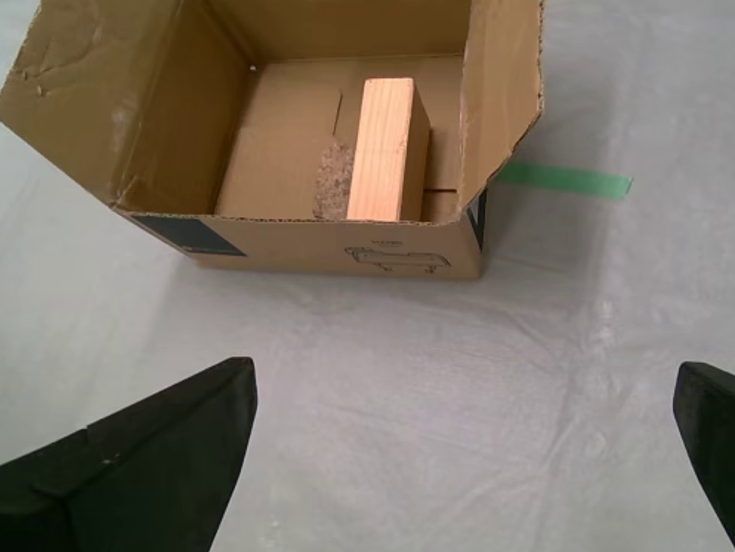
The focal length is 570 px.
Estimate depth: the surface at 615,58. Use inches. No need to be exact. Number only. 15
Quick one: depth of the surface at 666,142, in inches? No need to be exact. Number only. 14
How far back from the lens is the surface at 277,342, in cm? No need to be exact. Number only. 38
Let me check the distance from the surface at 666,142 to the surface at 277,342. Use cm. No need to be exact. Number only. 28
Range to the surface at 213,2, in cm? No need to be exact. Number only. 42
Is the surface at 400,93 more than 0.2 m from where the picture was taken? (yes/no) yes
